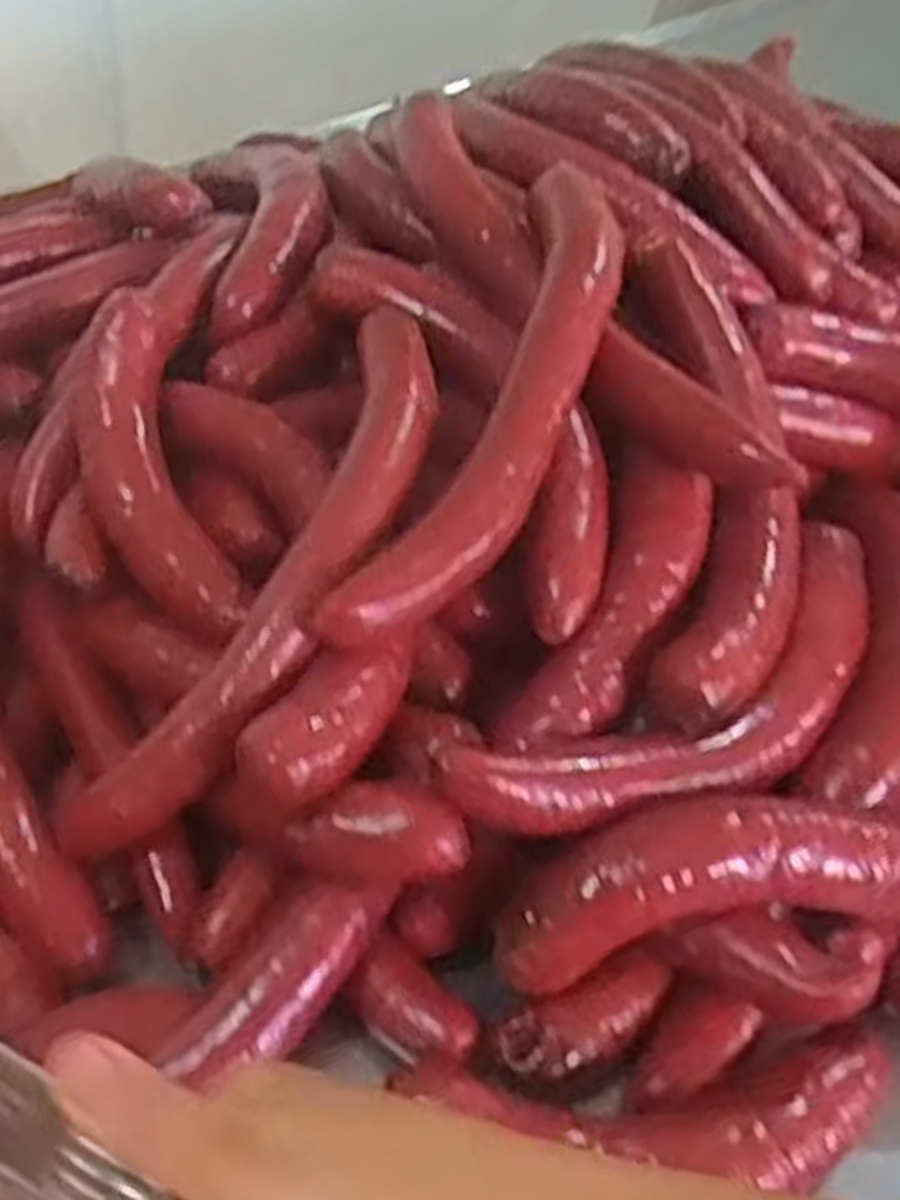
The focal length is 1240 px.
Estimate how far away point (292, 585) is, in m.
0.52
